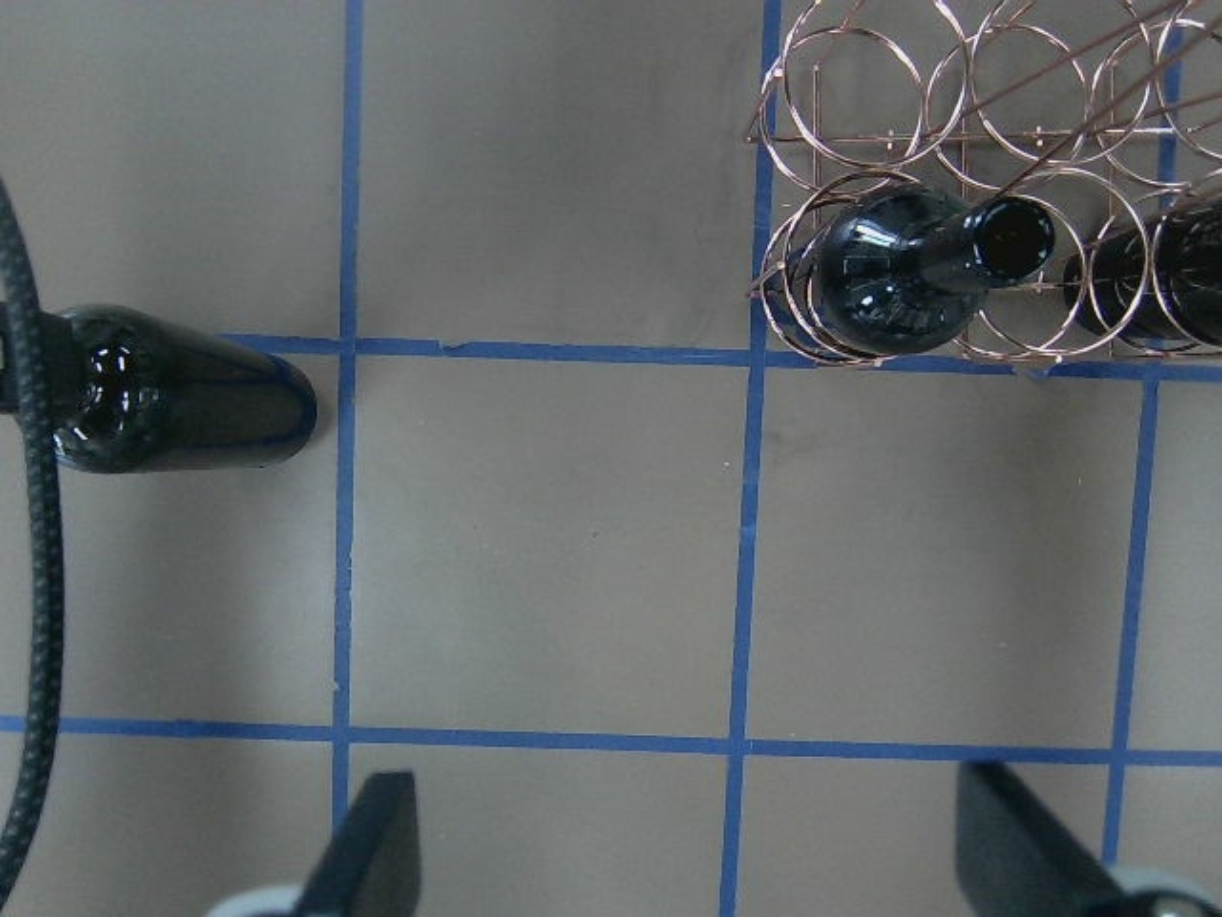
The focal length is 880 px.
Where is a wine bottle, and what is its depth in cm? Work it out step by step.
Location: (905, 262)
Edge pixels: (876, 192), (970, 319)
Apparent span = √((970 − 876)² + (319 − 192)²) = 158 px
Actual span ≈ 6.5 cm
Distance from the camera = focal length × actual span / apparent span = 880 × 6.5 / 158 = 36.2 cm
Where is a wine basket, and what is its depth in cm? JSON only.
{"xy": [1058, 106], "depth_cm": 51.5}
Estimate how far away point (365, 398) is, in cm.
52.8
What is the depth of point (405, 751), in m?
0.546
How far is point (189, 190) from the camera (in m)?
0.518
